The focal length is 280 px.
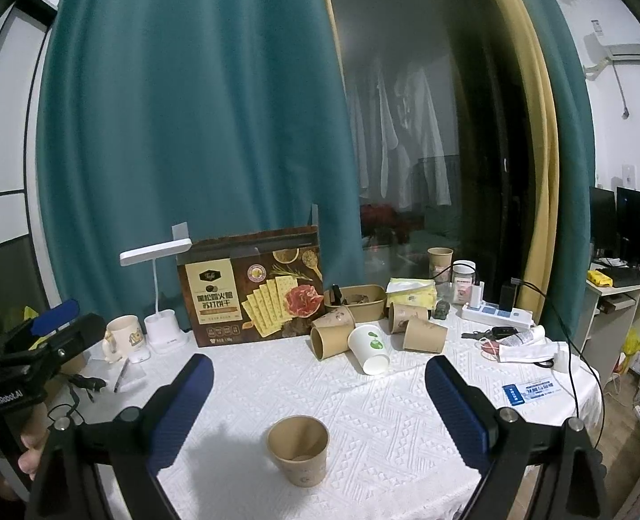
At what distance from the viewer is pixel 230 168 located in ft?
2.06

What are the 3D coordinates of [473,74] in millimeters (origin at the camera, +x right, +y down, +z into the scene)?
(712, -886, 918)

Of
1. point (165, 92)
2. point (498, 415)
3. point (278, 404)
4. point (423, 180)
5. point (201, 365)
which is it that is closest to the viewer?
point (498, 415)

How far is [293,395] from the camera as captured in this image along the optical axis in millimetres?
443

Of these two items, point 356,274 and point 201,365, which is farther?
point 356,274

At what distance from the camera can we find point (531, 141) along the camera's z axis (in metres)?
0.76

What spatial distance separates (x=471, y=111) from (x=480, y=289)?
93.5cm

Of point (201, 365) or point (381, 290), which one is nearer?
point (201, 365)

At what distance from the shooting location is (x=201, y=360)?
100mm

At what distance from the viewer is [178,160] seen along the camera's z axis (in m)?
0.59

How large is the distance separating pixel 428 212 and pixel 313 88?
3.570ft

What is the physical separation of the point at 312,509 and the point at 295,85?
0.80 meters

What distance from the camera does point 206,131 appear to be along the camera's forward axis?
581 millimetres

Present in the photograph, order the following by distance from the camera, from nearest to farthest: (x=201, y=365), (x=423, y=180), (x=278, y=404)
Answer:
(x=201, y=365) → (x=278, y=404) → (x=423, y=180)

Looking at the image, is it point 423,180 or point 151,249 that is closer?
point 151,249

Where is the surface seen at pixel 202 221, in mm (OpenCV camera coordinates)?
(-298, -102, 652)

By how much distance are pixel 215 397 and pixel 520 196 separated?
49.09 inches

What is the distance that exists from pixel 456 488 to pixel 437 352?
30.2 cm

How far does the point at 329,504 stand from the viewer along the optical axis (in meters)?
0.23

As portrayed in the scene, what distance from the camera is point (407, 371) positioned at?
46.8cm

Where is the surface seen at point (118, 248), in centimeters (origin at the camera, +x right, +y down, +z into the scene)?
(-55.5, -4.1, 61.0)

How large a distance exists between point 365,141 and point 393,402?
118.7cm

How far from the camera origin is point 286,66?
0.55 m
